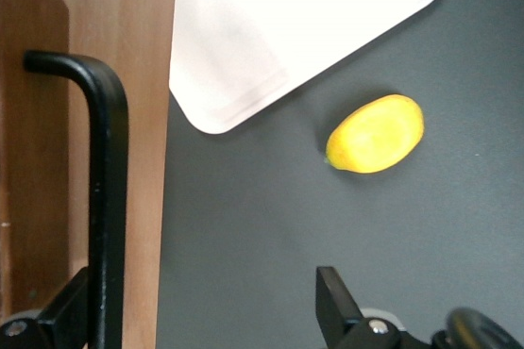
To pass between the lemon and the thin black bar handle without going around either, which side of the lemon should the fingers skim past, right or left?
Left.
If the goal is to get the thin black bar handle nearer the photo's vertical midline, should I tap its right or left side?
Left.
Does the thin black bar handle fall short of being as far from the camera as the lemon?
Yes.
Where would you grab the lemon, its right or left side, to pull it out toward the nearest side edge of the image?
Right.
